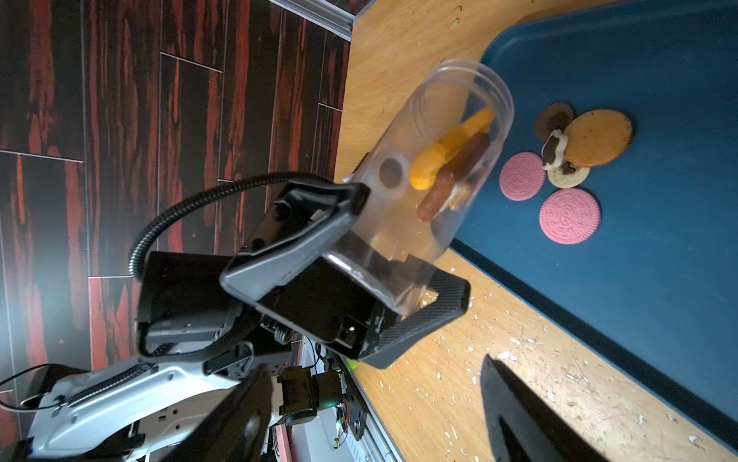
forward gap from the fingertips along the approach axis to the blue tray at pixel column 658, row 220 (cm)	9.4
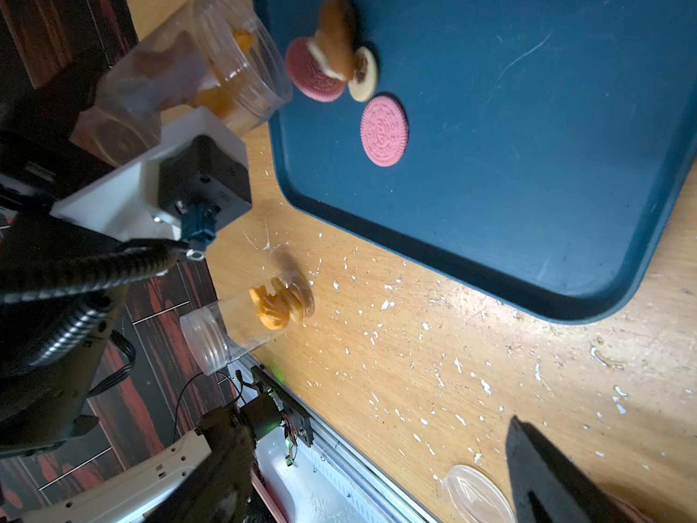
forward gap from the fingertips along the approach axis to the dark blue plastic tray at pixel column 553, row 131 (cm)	10.0
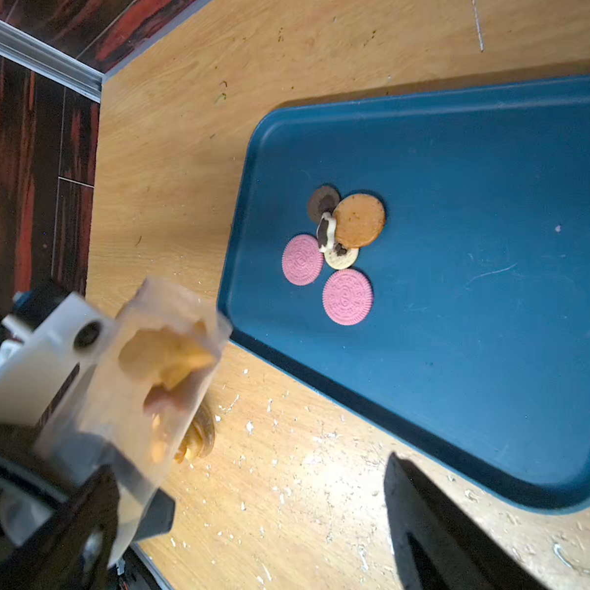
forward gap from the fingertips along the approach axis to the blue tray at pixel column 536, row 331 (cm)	10.0
